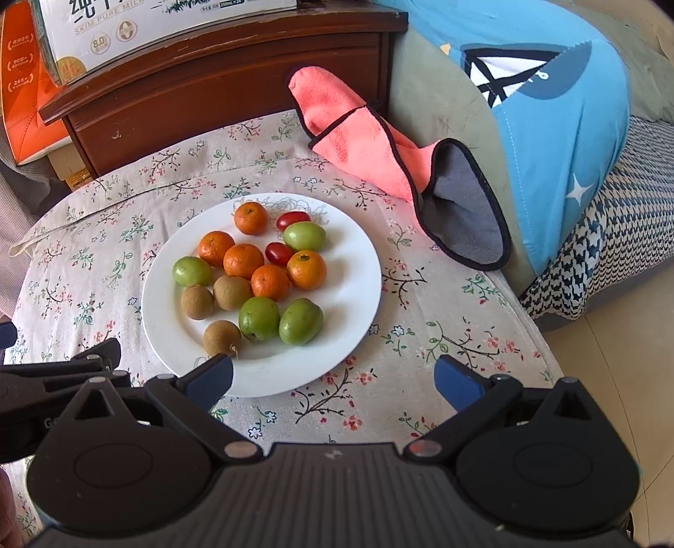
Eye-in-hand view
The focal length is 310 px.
Estimate depth: pixel (431, 97).
316 millimetres

Pixel (223, 166) is further than pixel (201, 394) by how much?
285 millimetres

Range to pixel (161, 73)?
281 millimetres

I want to know how far pixel (305, 192) is from the camera.
344 millimetres

Between pixel (290, 186) and pixel (466, 359), which is at greater depth?
pixel (290, 186)

In three-dimensional space, how far apart are pixel (431, 97) and pixel (305, 192)?
193 millimetres

